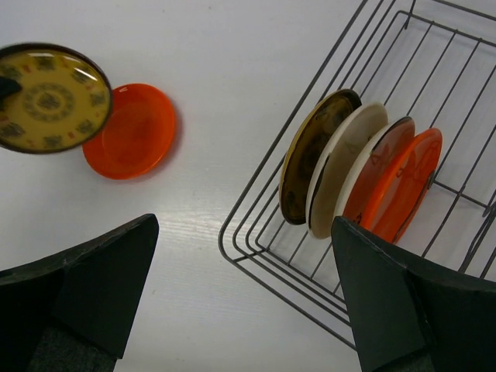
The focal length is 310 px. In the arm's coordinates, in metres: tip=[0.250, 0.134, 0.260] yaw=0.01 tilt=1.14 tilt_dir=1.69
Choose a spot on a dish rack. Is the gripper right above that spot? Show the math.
Dish rack: at (412, 62)
Where the gripper would land: (294, 247)
Offset right in the picture ≈ 0.164 m
Offset up in the picture ≈ 0.239 m
Picture right, in the arm's axes = (cos(yaw), sin(yaw)) = (cos(0.01), sin(0.01)) = (1.000, 0.010)
Picture up, in the arm's axes = (-sin(yaw), cos(yaw)) = (-0.010, 1.000)
Move = offset right · picture right + offset up · picture up = 0.164 · (1.000, 0.010) + 0.239 · (-0.010, 1.000) = (0.162, 0.241) m
Goal = tip + move = (0.250, 0.134) + (0.162, 0.241) = (0.412, 0.375) m
Distance to move = √(0.162² + 0.241²) = 0.290 m
Lined up (within 0.02 m)? 0.290 ≥ 0.02, so no
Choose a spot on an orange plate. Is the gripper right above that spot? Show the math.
Orange plate: at (136, 137)
Where the gripper would land: (294, 247)
Offset right in the picture ≈ -0.227 m
Offset up in the picture ≈ 0.159 m
Picture right, in the arm's axes = (cos(yaw), sin(yaw)) = (cos(0.01), sin(0.01)) = (1.000, 0.010)
Picture up, in the arm's axes = (-sin(yaw), cos(yaw)) = (-0.010, 1.000)
Move = offset right · picture right + offset up · picture up = -0.227 · (1.000, 0.010) + 0.159 · (-0.010, 1.000) = (-0.229, 0.157) m
Goal = tip + move = (0.250, 0.134) + (-0.229, 0.157) = (0.021, 0.291) m
Distance to move = √((-0.229)² + 0.157²) = 0.278 m
Lined up (within 0.02 m)? 0.278 ≥ 0.02, so no
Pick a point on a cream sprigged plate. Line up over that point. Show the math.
Cream sprigged plate: at (367, 119)
Where the gripper would land: (294, 247)
Offset right in the picture ≈ 0.081 m
Offset up in the picture ≈ 0.105 m
Picture right, in the arm's axes = (cos(yaw), sin(yaw)) = (cos(0.01), sin(0.01)) = (1.000, 0.010)
Picture up, in the arm's axes = (-sin(yaw), cos(yaw)) = (-0.010, 1.000)
Move = offset right · picture right + offset up · picture up = 0.081 · (1.000, 0.010) + 0.105 · (-0.010, 1.000) = (0.080, 0.106) m
Goal = tip + move = (0.250, 0.134) + (0.080, 0.106) = (0.330, 0.240) m
Distance to move = √(0.080² + 0.106²) = 0.133 m
Lined up before the move (within 0.02 m)? 0.133 ≥ 0.02, so no
